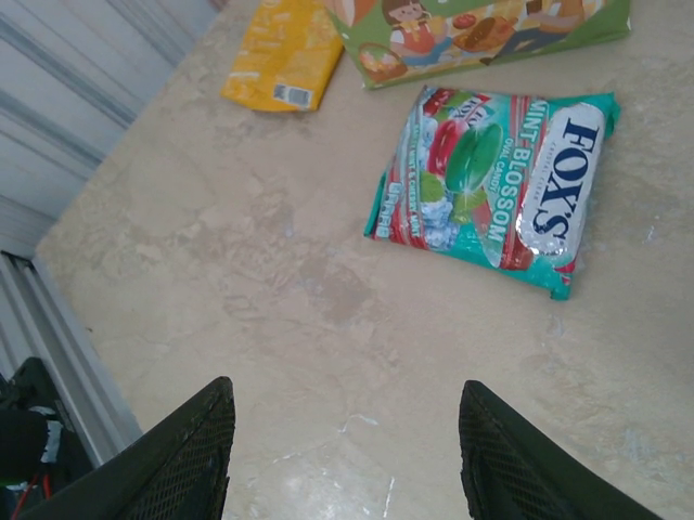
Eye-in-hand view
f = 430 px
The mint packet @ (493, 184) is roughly 13.7 cm across.
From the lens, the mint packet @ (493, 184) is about 27.2 cm away.
